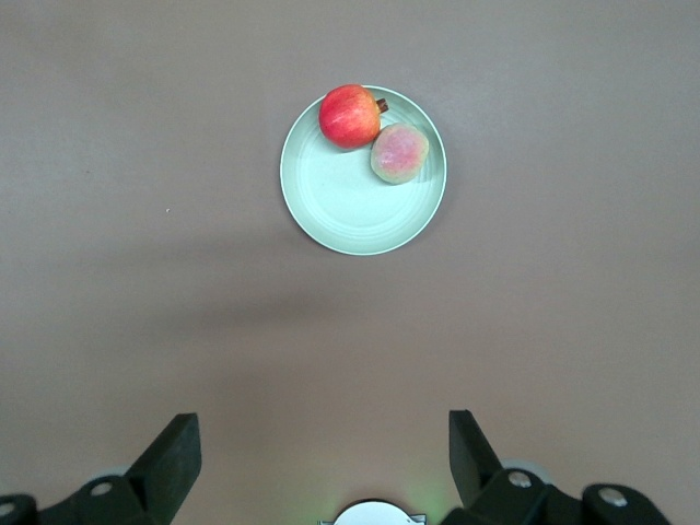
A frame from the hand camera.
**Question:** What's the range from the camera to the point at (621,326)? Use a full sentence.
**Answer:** Looking through the camera, the point at (621,326) is about 63.4 centimeters away.

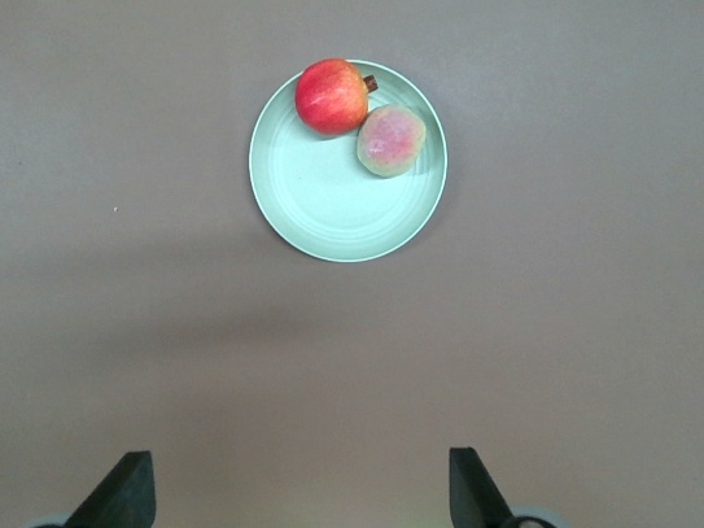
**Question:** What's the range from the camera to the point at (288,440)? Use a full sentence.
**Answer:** Looking through the camera, the point at (288,440) is about 66.5 centimeters away.

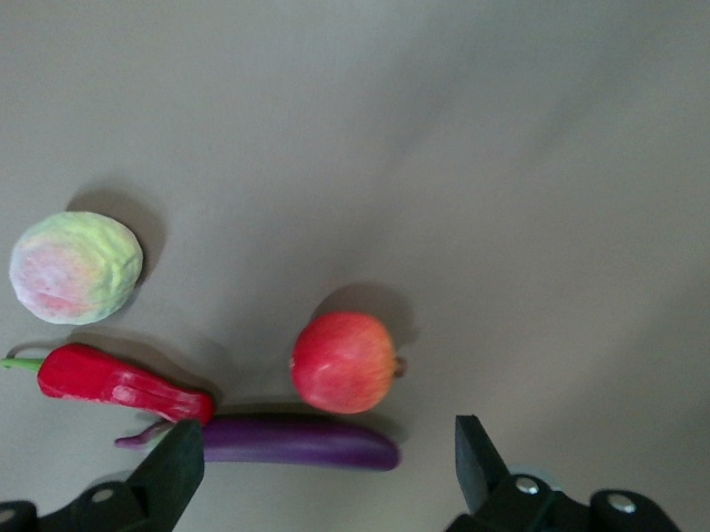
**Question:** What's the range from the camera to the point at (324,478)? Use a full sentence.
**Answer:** Looking through the camera, the point at (324,478) is about 43.5 centimeters away.

